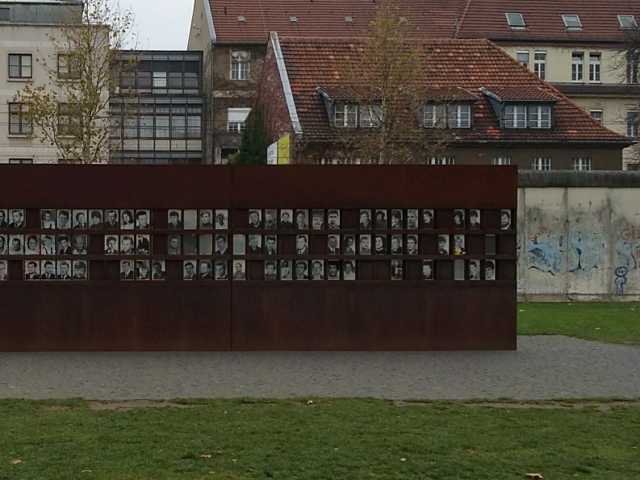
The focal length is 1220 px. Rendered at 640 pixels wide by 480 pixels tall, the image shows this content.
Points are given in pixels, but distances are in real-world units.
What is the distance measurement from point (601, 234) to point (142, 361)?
14.5m

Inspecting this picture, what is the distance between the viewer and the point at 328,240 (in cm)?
1685

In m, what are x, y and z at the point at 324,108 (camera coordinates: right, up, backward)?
(0.18, 5.12, -47.50)

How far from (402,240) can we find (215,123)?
54.6 m

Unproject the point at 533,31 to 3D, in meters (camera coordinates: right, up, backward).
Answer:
(12.43, 12.22, -71.71)

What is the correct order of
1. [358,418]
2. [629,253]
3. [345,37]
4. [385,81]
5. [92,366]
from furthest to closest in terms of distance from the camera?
[345,37] → [385,81] → [629,253] → [92,366] → [358,418]

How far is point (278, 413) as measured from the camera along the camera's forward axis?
36.3 feet

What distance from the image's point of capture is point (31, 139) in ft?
219

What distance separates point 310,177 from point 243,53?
55192 mm

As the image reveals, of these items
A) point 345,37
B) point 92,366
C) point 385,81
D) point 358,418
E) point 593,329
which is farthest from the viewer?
point 345,37

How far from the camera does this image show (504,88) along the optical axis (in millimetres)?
49610

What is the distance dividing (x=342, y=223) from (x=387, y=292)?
1145mm

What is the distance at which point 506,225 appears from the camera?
17.2 metres

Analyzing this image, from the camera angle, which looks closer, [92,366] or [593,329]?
[92,366]

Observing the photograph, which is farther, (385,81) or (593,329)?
(385,81)

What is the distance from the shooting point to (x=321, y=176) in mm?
16750

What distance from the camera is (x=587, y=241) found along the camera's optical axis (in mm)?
27106

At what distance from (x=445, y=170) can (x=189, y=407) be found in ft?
21.6

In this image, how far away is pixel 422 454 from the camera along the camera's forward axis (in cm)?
918

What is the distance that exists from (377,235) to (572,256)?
1120cm

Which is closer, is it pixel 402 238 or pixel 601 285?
pixel 402 238

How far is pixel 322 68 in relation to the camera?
49.3 metres

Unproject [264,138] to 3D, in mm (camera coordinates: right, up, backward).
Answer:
(-2460, 4491, -53818)
